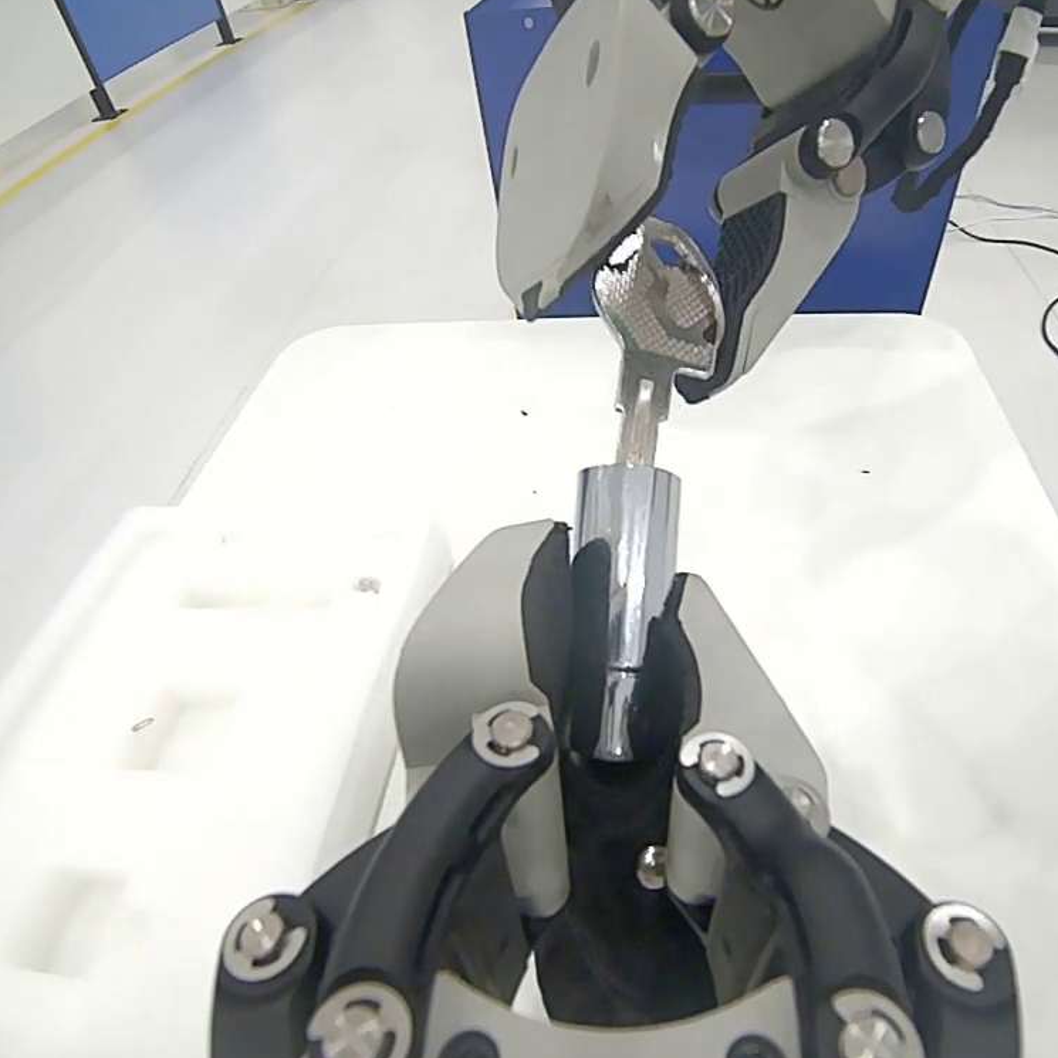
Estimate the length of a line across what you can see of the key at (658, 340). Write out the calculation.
Real span ~ 2.0 cm
Opposite edges: (621, 346), (722, 331)
Apparent span = sqrt((722 - 621)**2 + (346 - 331)**2) = 102 px
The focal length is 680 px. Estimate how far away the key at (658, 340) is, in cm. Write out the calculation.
Distance = focal length * real span / apparent span = 680 * 2.0 / 102 = 13.3 cm
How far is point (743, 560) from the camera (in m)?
0.419
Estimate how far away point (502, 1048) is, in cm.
5.8
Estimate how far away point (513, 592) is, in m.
0.106
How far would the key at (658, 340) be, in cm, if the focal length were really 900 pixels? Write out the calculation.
Distance = focal length * real span / apparent span = 900 * 2.0 / 102 = 17.6 cm
